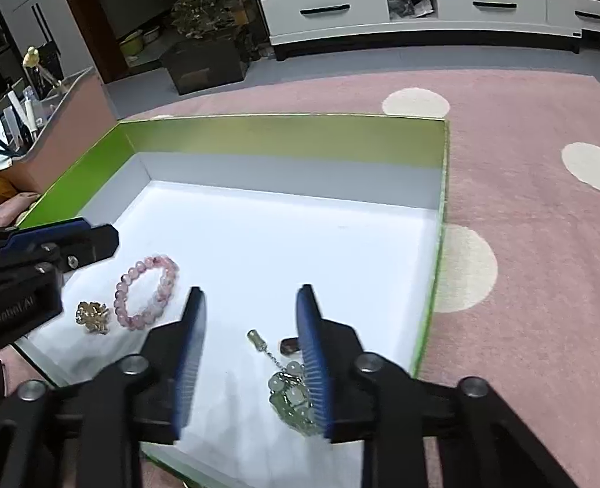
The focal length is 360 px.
<question>How far does the spot at pixel column 136, row 315 lie from the point of view of this shot?
1: 11 cm
2: 23 cm</question>
<answer>2: 23 cm</answer>
<question>Quick one: depth of the spot at pixel column 263, row 0?
1: 264 cm
2: 73 cm
3: 139 cm</question>
<answer>3: 139 cm</answer>
<question>Which lies at the greater depth: the spot at pixel column 196, row 80 or the spot at pixel column 338, row 436?
1: the spot at pixel column 338, row 436
2: the spot at pixel column 196, row 80</question>
<answer>2: the spot at pixel column 196, row 80</answer>
